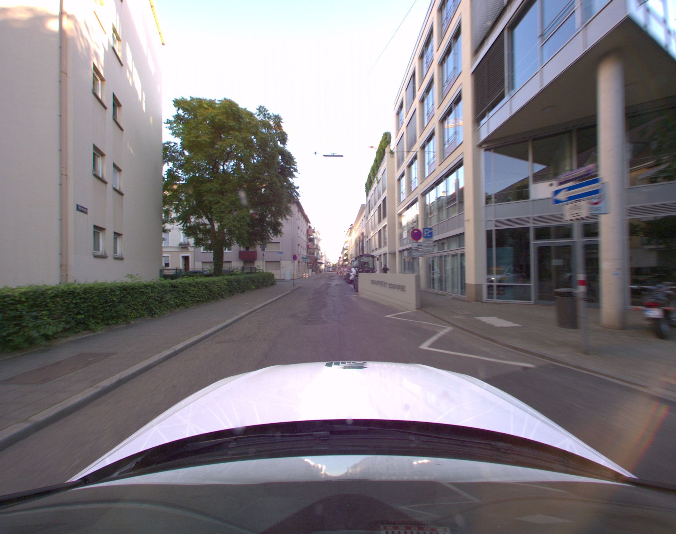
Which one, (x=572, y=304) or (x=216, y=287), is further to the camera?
(x=216, y=287)

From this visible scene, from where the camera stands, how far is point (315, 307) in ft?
32.0

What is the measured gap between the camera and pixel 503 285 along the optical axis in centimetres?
1039

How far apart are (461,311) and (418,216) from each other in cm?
1052

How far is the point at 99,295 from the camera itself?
618cm

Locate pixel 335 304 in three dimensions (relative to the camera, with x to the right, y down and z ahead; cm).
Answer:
(-29, 158, 1047)

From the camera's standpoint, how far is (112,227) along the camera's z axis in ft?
32.9

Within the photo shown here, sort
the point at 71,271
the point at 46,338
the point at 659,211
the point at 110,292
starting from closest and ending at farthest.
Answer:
the point at 46,338, the point at 110,292, the point at 71,271, the point at 659,211

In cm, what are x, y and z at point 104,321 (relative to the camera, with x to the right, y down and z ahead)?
(-605, 141, 643)

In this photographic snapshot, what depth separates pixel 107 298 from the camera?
6388 millimetres

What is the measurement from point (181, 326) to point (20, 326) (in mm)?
2716

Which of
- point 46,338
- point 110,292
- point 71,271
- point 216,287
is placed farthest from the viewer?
point 216,287

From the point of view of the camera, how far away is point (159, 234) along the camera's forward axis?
55.7 ft

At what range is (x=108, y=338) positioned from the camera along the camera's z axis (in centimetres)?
553

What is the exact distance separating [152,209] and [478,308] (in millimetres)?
18332

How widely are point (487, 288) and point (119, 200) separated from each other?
16001 mm

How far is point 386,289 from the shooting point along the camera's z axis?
11.8m

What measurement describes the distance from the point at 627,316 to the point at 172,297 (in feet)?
46.3

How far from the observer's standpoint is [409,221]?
21287 millimetres

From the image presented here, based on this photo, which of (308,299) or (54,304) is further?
(308,299)

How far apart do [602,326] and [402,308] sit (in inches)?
202

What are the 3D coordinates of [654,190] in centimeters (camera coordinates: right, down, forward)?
(1004, -237, 814)

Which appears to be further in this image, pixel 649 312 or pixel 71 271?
pixel 71 271
